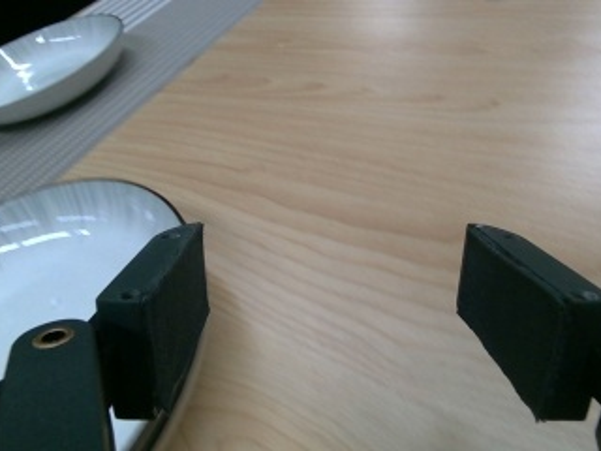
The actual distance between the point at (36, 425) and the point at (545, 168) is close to 220 millimeters.
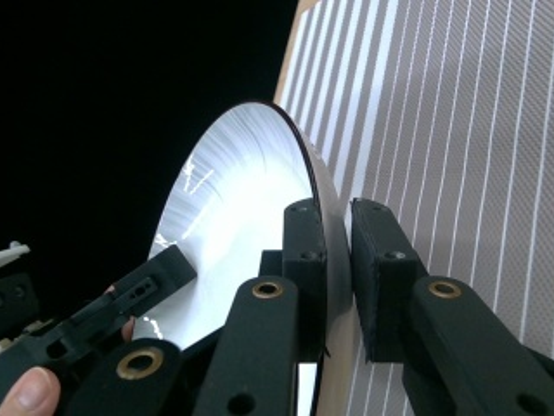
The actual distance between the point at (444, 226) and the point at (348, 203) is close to 80 millimeters.
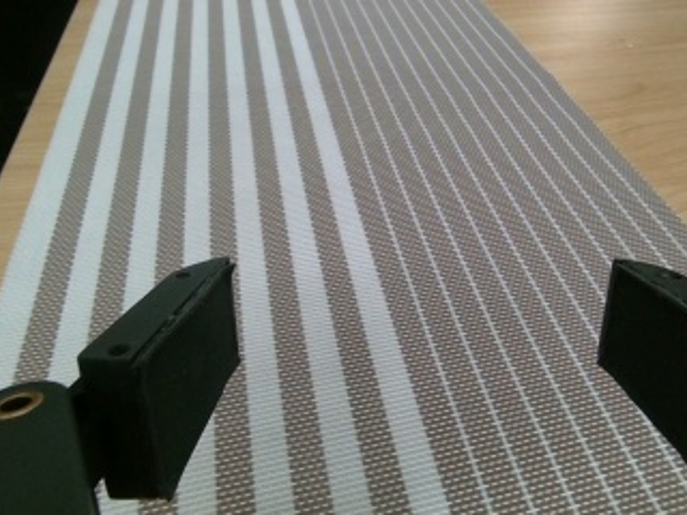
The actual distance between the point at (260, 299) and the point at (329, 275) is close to 29 millimeters.
